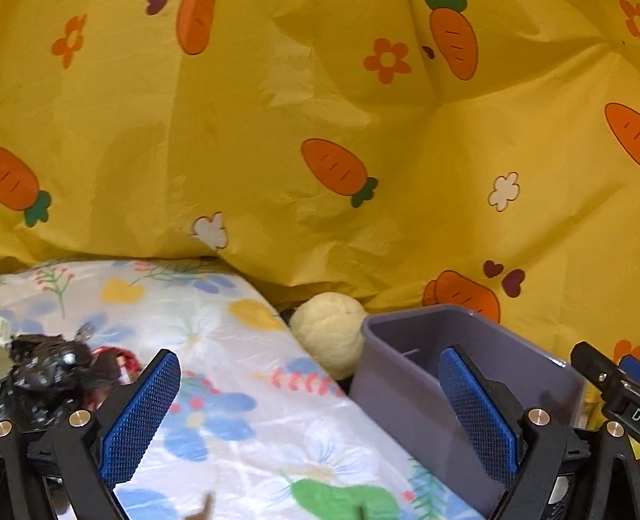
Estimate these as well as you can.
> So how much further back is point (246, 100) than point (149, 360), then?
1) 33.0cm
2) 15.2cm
2) 15.2cm
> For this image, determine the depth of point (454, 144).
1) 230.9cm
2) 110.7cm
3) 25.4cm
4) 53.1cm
4) 53.1cm
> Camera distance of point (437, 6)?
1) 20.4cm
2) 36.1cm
2) 36.1cm
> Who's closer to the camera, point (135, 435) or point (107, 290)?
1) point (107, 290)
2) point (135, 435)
2) point (135, 435)
